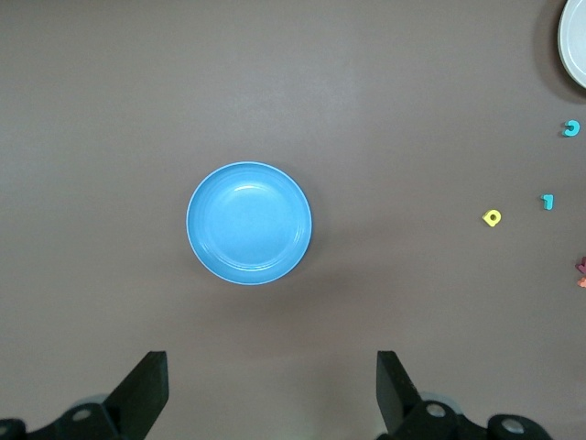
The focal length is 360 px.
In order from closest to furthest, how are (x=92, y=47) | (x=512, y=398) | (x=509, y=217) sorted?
(x=92, y=47) < (x=509, y=217) < (x=512, y=398)

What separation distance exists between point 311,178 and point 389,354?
449mm

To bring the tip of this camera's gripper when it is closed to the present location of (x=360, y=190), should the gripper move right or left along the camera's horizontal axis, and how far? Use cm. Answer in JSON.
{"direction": "right", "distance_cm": 11.6}

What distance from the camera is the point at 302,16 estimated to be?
0.54 m

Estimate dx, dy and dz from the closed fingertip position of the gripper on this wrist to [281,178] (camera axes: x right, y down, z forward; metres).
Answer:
(-0.012, -0.134, 0.397)

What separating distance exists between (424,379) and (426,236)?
0.864 feet

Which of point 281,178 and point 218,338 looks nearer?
point 281,178

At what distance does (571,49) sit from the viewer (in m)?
0.54

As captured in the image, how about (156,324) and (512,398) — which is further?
(512,398)

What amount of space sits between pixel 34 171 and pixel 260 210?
36.7 cm

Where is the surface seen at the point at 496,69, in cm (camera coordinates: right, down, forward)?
(31.6, -24.4, 55.4)

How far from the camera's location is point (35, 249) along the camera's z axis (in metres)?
0.58

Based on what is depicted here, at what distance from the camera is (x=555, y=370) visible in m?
0.65

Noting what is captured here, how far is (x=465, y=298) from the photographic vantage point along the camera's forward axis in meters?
0.62

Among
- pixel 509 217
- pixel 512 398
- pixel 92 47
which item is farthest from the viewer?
pixel 512 398

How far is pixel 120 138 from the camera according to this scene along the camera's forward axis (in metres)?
0.56

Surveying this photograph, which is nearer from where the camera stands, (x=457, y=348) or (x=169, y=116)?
(x=169, y=116)

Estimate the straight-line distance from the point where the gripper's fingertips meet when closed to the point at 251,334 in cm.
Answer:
47.7

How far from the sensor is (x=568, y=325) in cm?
63.1

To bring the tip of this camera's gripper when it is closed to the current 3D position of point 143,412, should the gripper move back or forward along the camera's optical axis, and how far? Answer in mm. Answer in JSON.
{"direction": "back", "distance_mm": 38}

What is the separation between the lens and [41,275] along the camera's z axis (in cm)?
59.2

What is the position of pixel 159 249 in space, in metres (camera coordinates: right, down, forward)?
(-0.227, 0.043, 0.590)

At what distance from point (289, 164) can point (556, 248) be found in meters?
0.48

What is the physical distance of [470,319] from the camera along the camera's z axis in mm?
624

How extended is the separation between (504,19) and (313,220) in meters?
0.43

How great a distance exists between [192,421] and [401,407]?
64.9 centimetres

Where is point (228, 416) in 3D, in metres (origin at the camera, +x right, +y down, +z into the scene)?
(-0.123, 0.352, 0.644)
